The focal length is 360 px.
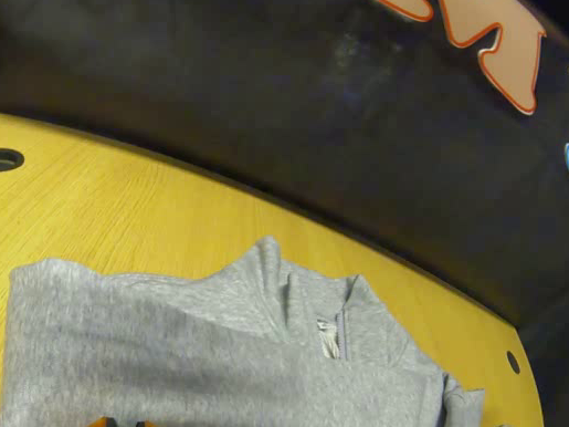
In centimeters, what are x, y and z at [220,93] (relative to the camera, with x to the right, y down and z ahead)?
(-6.0, -15.7, 38.6)

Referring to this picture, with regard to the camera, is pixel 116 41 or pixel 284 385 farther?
pixel 116 41

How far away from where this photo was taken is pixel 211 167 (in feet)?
1.44

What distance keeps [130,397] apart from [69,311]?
59 millimetres

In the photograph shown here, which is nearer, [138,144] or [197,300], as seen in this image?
[197,300]

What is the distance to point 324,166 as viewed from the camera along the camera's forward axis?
17.51 inches

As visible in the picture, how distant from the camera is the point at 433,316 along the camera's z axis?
0.44m

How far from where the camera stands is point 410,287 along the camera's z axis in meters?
0.47

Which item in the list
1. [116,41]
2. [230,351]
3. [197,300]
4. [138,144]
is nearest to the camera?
[230,351]

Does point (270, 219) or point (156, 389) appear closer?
point (156, 389)

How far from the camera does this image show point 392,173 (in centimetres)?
45.3

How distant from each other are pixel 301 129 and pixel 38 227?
0.31 m

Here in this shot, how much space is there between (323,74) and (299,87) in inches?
1.35

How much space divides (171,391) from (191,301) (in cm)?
7.3

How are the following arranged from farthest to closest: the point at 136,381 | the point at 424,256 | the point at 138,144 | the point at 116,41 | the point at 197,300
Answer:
the point at 424,256 → the point at 138,144 → the point at 116,41 → the point at 197,300 → the point at 136,381

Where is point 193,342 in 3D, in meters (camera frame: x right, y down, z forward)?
(-0.045, 0.076, 0.169)

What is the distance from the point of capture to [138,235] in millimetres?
266

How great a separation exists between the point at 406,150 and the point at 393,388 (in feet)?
1.03

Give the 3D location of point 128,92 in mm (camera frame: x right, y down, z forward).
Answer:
(-164, -170, 370)

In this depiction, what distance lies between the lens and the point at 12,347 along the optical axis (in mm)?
114

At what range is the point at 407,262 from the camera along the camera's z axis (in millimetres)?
531

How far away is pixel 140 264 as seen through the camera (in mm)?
236
